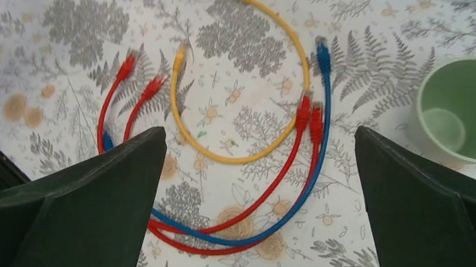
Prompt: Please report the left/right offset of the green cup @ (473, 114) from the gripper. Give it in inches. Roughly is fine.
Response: right 7

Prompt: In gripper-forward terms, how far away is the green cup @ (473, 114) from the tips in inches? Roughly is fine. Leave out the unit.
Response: 4

